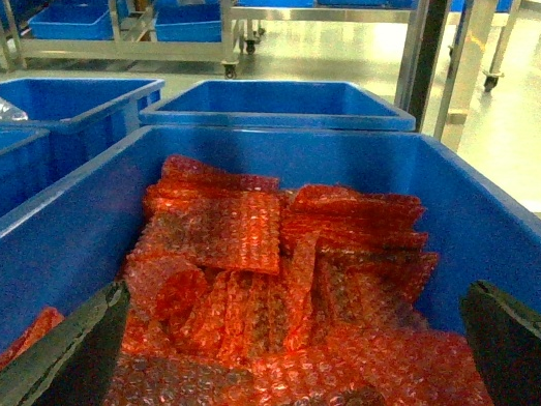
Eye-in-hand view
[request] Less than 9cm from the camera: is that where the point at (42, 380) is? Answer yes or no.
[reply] yes
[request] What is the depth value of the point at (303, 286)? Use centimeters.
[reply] 32.9
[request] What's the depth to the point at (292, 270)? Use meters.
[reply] 0.357
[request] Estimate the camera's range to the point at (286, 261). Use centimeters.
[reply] 38.4
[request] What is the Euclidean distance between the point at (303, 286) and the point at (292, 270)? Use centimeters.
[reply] 3.0
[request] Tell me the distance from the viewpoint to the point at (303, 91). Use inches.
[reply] 37.5
